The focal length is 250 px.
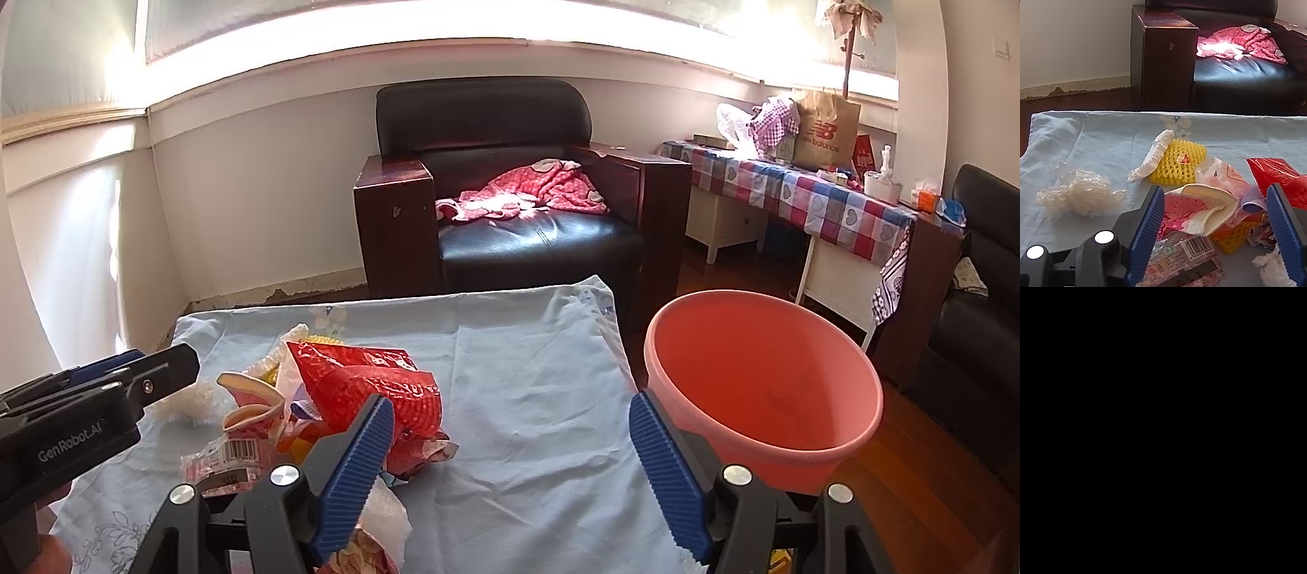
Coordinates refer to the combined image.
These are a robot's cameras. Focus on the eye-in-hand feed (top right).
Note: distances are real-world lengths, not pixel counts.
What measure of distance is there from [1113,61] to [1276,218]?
4.979ft

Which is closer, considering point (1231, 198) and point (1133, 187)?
point (1231, 198)

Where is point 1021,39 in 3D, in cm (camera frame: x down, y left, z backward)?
(-58.6, 89.4, -121.3)

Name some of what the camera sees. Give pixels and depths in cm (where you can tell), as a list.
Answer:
- yellow foam net (1179, 163)
- clear crumpled film (1079, 195)
- white foam strip (1153, 155): 30.3 cm
- white tissue (1277, 277): 16.1 cm
- red plastic bag (1286, 179)
- barcoded wrapper (1185, 265): 17.5 cm

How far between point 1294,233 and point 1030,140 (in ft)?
1.240

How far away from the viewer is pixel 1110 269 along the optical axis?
7.0 cm

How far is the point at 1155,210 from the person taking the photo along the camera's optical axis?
0.350 ft

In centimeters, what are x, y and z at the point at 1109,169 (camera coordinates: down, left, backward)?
(3.3, 7.2, -31.6)

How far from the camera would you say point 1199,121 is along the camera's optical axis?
382mm

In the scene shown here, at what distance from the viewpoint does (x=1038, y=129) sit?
360mm

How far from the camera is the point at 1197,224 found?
0.183 meters

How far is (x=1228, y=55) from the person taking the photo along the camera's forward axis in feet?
3.396

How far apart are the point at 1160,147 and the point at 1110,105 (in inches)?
45.05

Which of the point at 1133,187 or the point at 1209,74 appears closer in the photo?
the point at 1133,187

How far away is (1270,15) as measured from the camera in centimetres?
123.2

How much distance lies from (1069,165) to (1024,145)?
95.9 centimetres

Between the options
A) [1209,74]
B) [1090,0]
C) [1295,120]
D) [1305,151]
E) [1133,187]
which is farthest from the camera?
[1090,0]

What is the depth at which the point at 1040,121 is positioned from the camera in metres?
0.371
